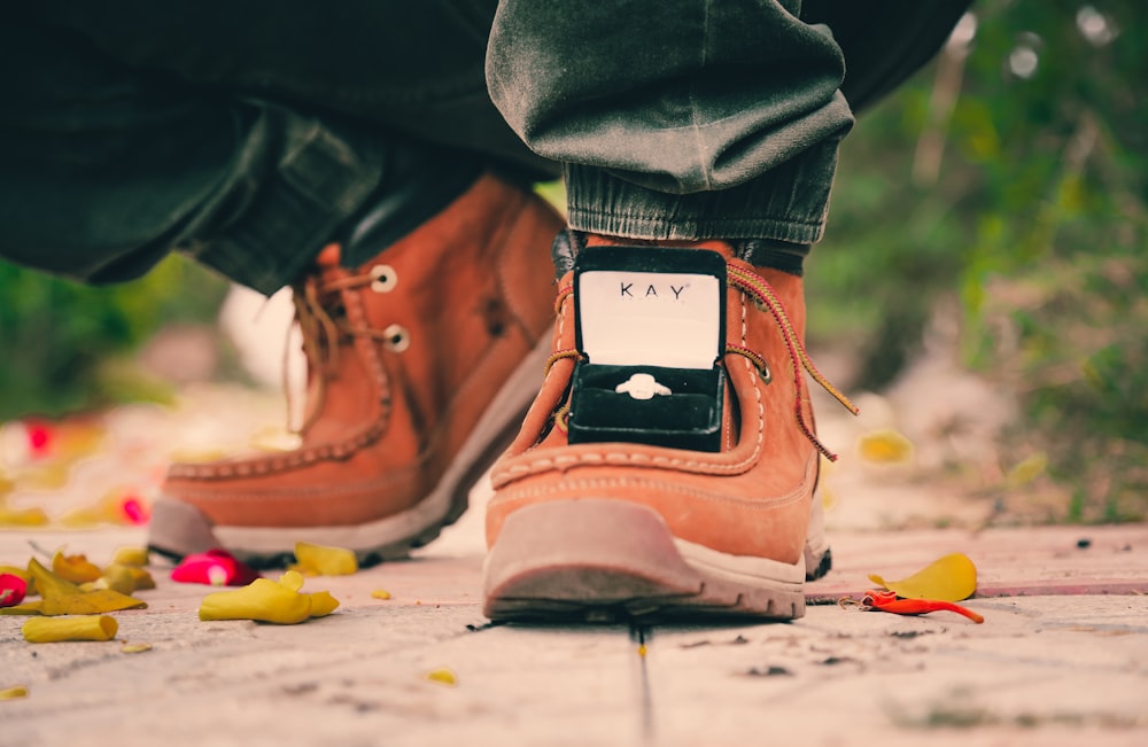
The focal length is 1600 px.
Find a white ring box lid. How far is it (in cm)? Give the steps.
Location: (650, 318)
Edge pixels: (579, 312), (721, 324)
Size in the image = sqrt((721 - 579)^2 + (324 - 312)^2) = 143 px
Actual size: about 5.1 cm
Distance = focal length * actual size / size in the image = 1600 * 5.1 / 143 = 57.1 cm
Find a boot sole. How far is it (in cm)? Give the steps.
Location: (382, 531)
Edge pixels: (162, 552), (517, 432)
Size in the image = sqrt((517 - 162)^2 + (552 - 432)^2) = 375 px
Actual size: about 17.3 cm
Distance = focal length * actual size / size in the image = 1600 * 17.3 / 375 = 73.8 cm
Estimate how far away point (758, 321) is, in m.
0.585
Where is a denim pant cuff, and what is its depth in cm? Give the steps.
Location: (710, 210)
Edge pixels: (569, 210), (827, 199)
Size in the image = sqrt((827 - 569)^2 + (210 - 199)^2) = 258 px
Actual size: about 9.2 cm
Distance = focal length * actual size / size in the image = 1600 * 9.2 / 258 = 57.1 cm
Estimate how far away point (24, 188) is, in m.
0.753
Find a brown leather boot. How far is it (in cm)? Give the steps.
Location: (390, 389)
Edge pixels: (239, 554), (552, 210)
Size in the image = sqrt((552 - 239)^2 + (554 - 210)^2) = 465 px
Actual size: about 21.8 cm
Distance = focal length * actual size / size in the image = 1600 * 21.8 / 465 = 75.0 cm
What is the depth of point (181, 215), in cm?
74.1
